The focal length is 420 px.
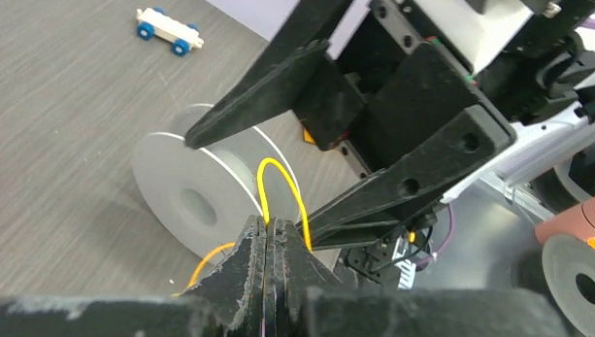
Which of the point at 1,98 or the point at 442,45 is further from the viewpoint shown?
the point at 1,98

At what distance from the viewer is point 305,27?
20.9cm

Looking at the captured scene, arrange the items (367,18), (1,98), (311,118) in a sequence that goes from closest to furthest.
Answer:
(367,18)
(311,118)
(1,98)

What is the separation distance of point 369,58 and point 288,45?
0.05 metres

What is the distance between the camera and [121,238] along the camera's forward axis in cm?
52.4

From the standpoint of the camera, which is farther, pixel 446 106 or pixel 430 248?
pixel 430 248

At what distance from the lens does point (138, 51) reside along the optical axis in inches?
27.37

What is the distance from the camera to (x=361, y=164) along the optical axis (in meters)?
0.25

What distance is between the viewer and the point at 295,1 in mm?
810

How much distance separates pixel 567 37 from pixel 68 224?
531mm

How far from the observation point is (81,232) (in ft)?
1.66

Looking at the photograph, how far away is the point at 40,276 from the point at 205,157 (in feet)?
0.82

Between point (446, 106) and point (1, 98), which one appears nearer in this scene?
point (446, 106)

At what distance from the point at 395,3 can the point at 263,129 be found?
0.52 metres

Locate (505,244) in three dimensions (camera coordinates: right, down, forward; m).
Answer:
(0.396, 0.144, 0.814)

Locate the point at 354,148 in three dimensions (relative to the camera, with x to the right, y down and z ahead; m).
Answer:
(0.034, -0.012, 0.254)

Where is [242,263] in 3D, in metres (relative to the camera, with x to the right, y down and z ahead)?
(-0.013, 0.021, 0.094)

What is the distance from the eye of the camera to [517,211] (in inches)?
34.76

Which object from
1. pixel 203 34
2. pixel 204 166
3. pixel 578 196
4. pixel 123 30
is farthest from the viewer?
pixel 578 196

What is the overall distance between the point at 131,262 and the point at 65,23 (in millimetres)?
420

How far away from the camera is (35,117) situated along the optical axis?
0.56m

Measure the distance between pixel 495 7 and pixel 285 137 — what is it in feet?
1.85

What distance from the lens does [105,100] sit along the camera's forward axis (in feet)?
2.03
